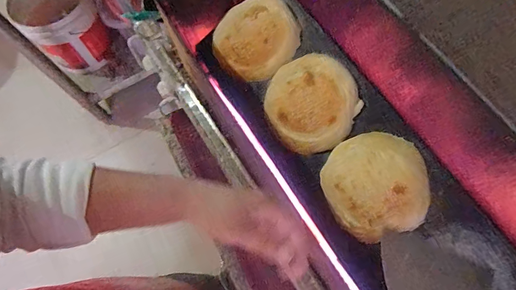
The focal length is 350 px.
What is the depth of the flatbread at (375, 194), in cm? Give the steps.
Opposite edges: (373, 131), (373, 243)
Actual span ≈ 15.2 cm
Apparent span = 243 - 131 = 112 px
Distance from the camera = focal length × actual span / apparent span = 350 × 15.2 / 112 = 47.5 cm
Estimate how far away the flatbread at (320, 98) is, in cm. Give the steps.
Opposite edges: (291, 61), (334, 147)
Actual span ≈ 14.4 cm
Apparent span = √((334 - 291)² + (147 - 61)²) = 96 px
Distance from the camera = focal length × actual span / apparent span = 350 × 14.4 / 96 = 52.5 cm
